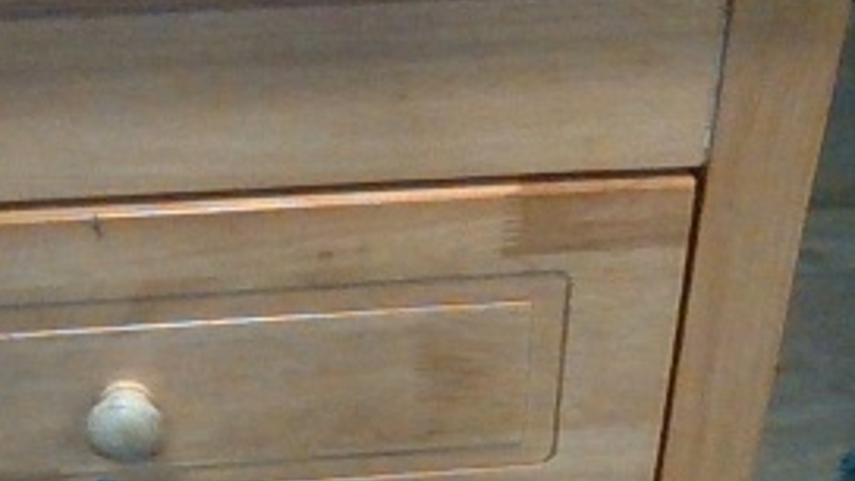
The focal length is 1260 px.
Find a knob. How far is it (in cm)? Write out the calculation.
Position in the image: (124, 422)
Endpoints: (124, 381), (124, 460)
Size in the image = 460 - 381 = 79 px
Physical size ~ 2.7 cm
Distance from the camera = focal length * physical size / size in the image = 1260 * 2.7 / 79 = 43.1 cm
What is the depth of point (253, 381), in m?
0.434
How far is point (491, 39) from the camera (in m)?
0.376
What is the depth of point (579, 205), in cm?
41.2
